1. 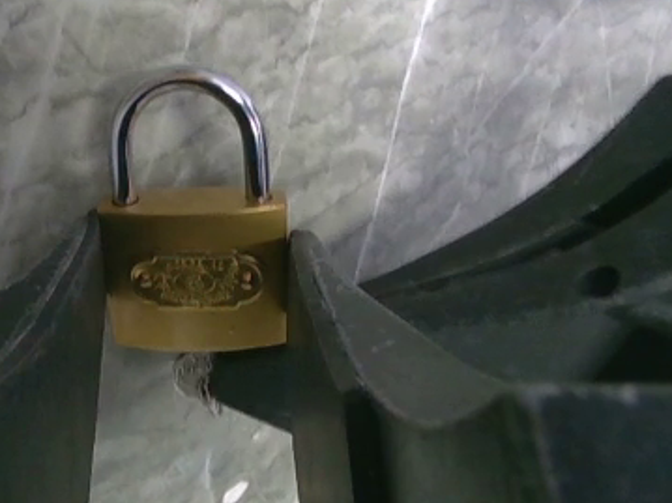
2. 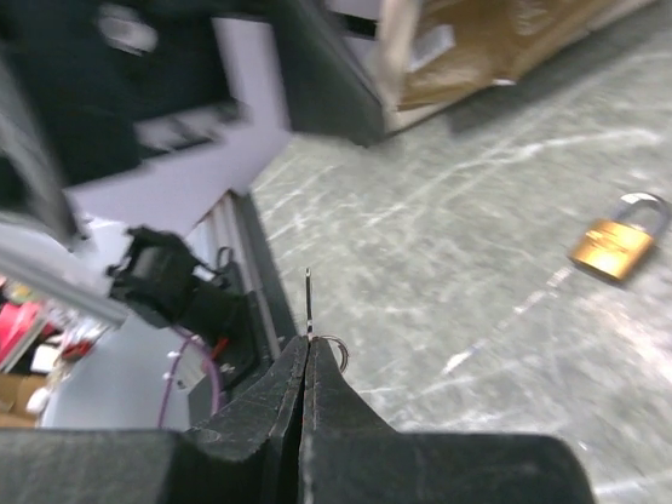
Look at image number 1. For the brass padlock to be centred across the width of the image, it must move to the right.
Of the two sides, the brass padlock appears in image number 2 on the right.
